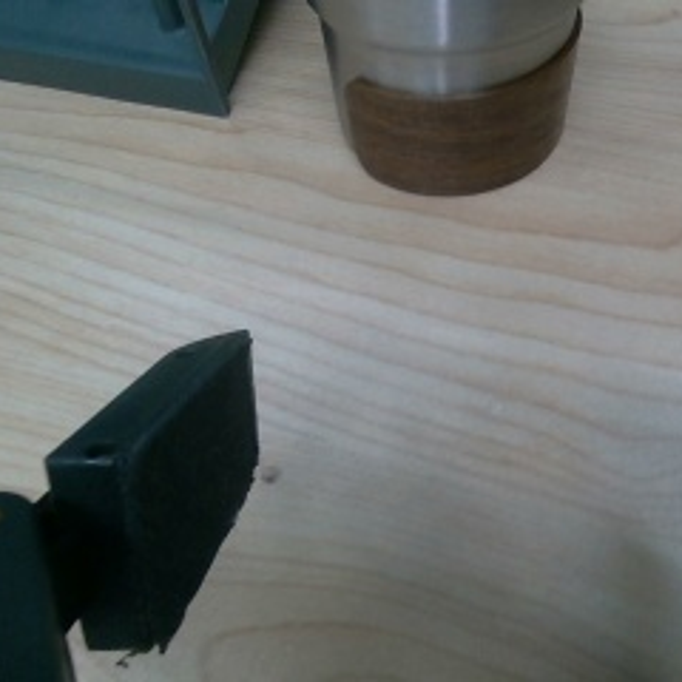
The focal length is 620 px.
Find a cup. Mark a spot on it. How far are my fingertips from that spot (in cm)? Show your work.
Where the fingertips would meet: at (482, 376), depth ≈ 11.2 cm
Cup: at (450, 66), depth ≈ 13.5 cm
Forward = object depth - fingertip depth = 13.5 - 11.2 = 2.3 cm
Right of the fingertips ≈ -0.5 cm
Down from the fingertips ≈ -6.7 cm
Straight-line distance = √(forward² + right² + down²) = √(2.3² + (-0.5)² + (-6.7)²) = 7.1 cm
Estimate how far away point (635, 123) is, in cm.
18.1
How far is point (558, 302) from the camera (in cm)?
14.9
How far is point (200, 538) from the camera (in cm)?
7.4
